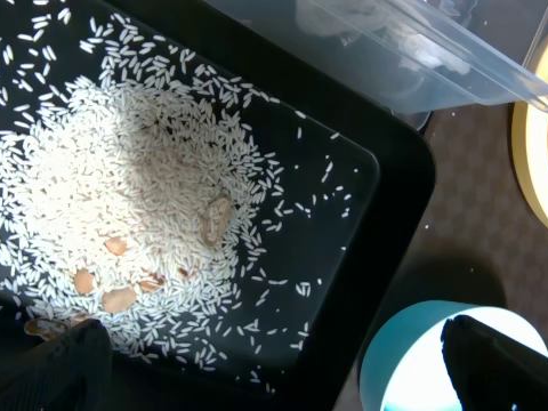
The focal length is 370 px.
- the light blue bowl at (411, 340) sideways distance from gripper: Right by 8.2 cm
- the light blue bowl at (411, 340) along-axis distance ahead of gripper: 8.9 cm
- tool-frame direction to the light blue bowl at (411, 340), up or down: Down
